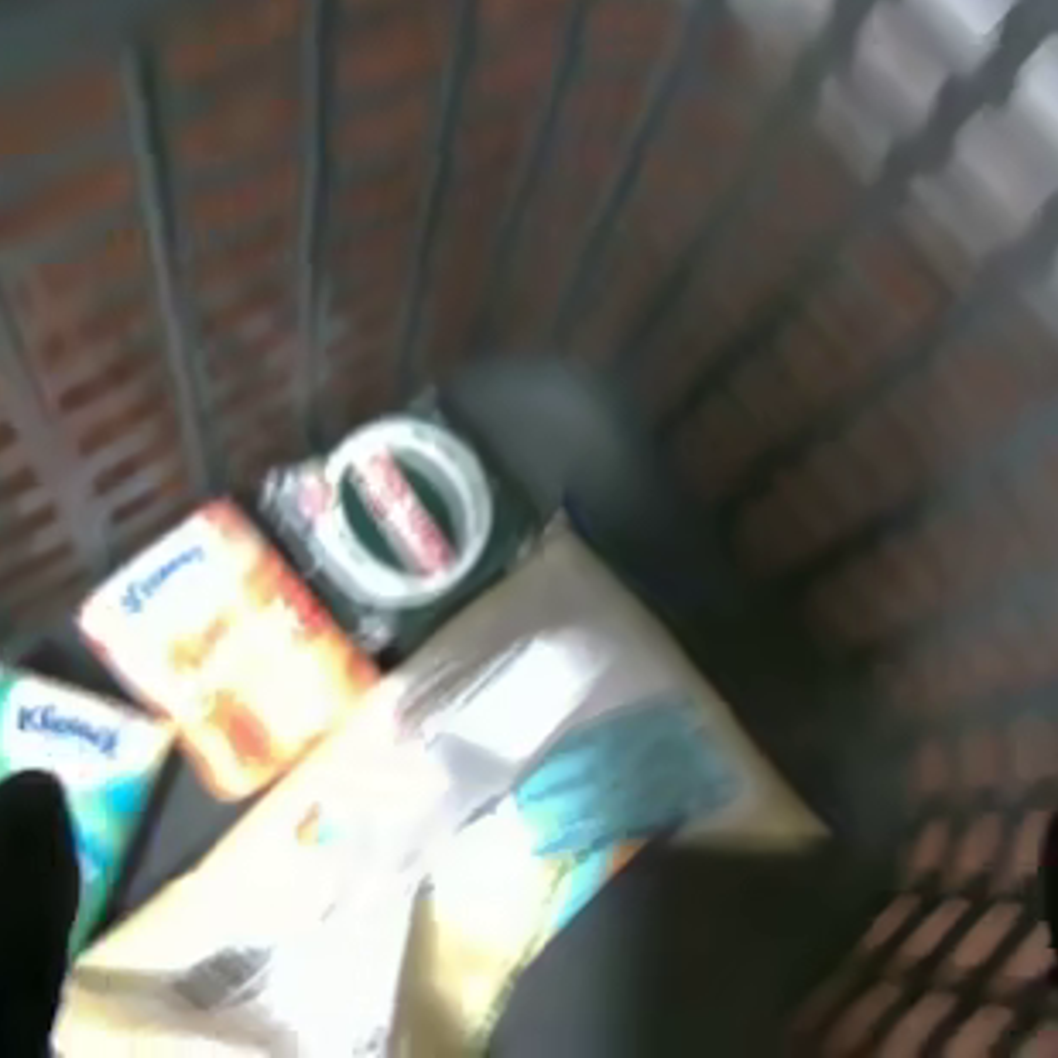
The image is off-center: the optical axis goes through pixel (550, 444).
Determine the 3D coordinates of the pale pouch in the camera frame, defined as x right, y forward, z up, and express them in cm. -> (-1.1, 34.4, -10.1)
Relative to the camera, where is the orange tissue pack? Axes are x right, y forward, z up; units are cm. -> (-9.5, 33.1, -5.9)
